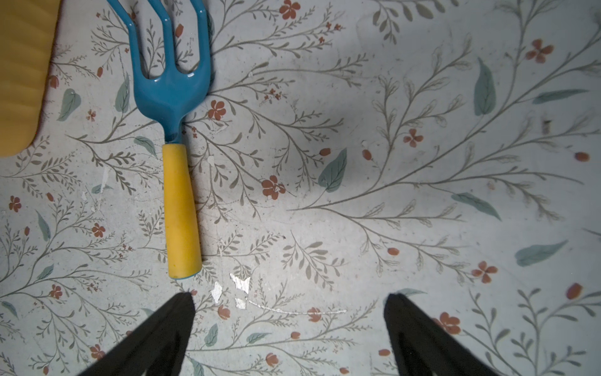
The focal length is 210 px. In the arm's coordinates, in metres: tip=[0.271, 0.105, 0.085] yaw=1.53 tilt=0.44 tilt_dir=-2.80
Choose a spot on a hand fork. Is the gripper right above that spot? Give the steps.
Hand fork: at (167, 96)
Going straight down, the gripper lands at: (310, 244)
Error right in the picture: about -0.121 m
Error up in the picture: about 0.114 m
Picture right, in the arm's axes = (cos(yaw), sin(yaw)) = (cos(1.53), sin(1.53)) = (0.041, 0.999)
Picture up, in the arm's axes = (-sin(yaw), cos(yaw)) = (-0.999, 0.041)
Move = error right * picture right + error up * picture up = -0.121 * (0.041, 0.999) + 0.114 * (-0.999, 0.041) = (-0.119, -0.116) m
Target = tip + move = (0.271, 0.105) + (-0.119, -0.116) = (0.152, -0.011) m
Length of the move = sqrt((-0.119)^2 + (-0.116)^2) = 0.166 m
Lined up (within 0.02 m)? 0.166 >= 0.02, so no
